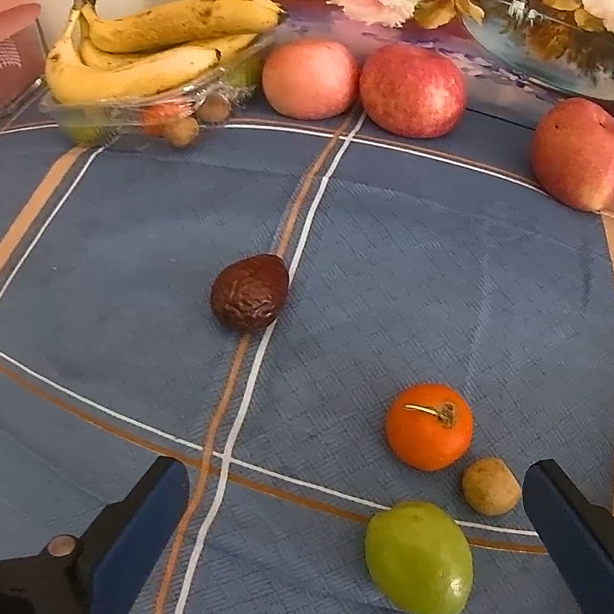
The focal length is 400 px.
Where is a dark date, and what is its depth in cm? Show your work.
Position in the image: (249, 293)
Opposite edges: (210, 309), (288, 283)
Apparent size = sqrt((288 - 210)**2 + (309 - 283)**2) = 82 px
True size ~ 3.8 cm
Distance from the camera = focal length * true size / apparent size = 400 * 3.8 / 82 = 18.5 cm
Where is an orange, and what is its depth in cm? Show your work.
Position in the image: (429, 426)
Opposite edges: (383, 427), (473, 427)
Apparent size = 473 - 383 = 90 px
True size ~ 3.6 cm
Distance from the camera = focal length * true size / apparent size = 400 * 3.6 / 90 = 16.0 cm
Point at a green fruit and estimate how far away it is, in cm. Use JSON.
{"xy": [418, 561], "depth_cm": 12.3}
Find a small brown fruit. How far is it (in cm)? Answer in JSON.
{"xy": [490, 487], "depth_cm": 14.5}
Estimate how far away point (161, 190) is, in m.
0.228
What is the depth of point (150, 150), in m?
0.247
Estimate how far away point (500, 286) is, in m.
0.202
